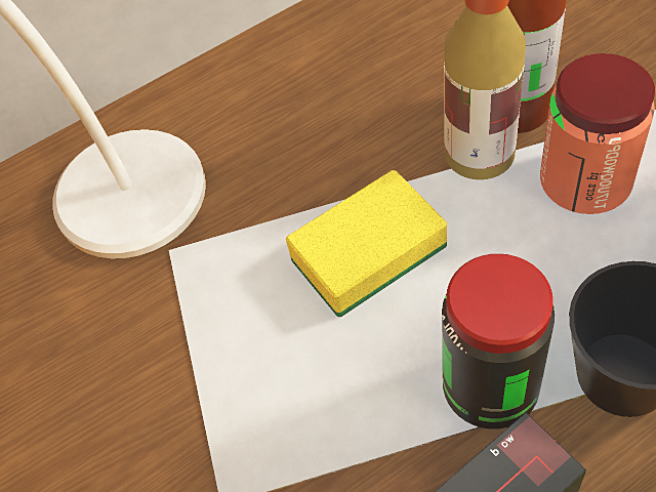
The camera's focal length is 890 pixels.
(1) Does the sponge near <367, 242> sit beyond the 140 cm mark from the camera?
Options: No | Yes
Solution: No
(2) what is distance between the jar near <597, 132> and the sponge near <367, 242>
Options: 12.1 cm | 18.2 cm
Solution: 18.2 cm
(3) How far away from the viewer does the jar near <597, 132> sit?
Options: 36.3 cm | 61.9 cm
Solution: 61.9 cm
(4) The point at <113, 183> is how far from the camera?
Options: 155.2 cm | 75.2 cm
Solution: 75.2 cm
